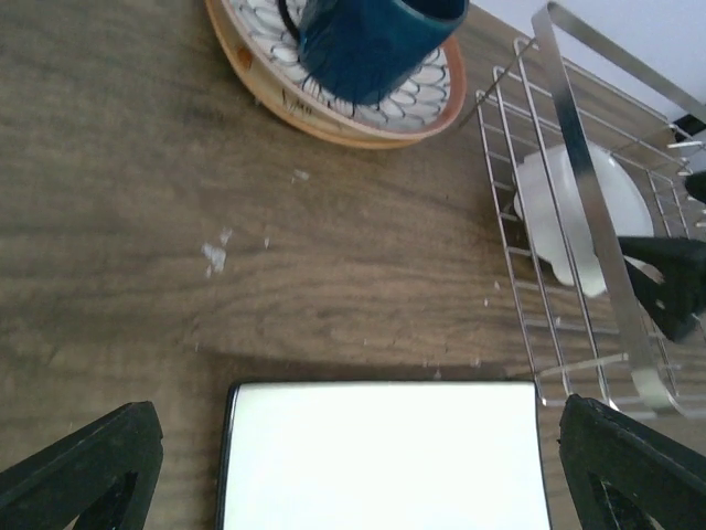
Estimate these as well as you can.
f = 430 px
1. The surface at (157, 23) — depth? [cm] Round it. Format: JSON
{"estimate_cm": 27}
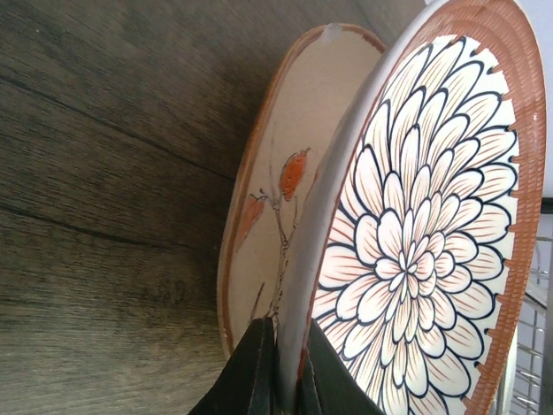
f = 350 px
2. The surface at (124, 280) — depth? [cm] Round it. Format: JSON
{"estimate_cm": 11}
